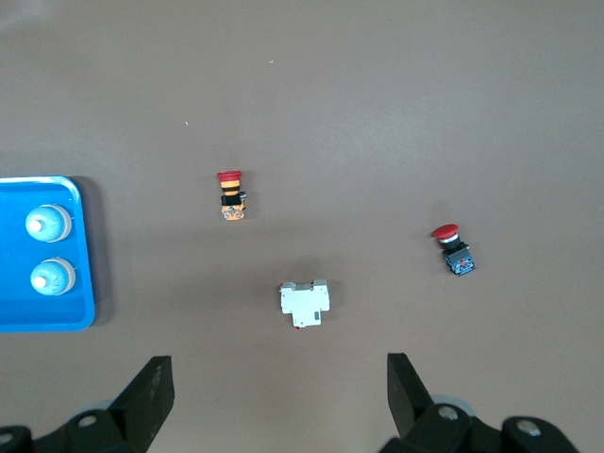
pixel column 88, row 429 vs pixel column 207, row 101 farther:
Pixel column 207, row 101.
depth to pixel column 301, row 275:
61.8 centimetres.
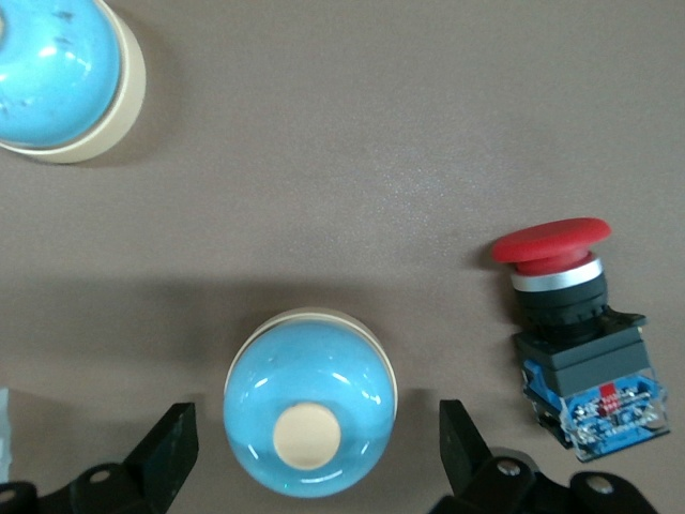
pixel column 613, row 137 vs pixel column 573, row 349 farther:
Pixel column 613, row 137.
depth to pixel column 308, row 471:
12.7 centimetres.
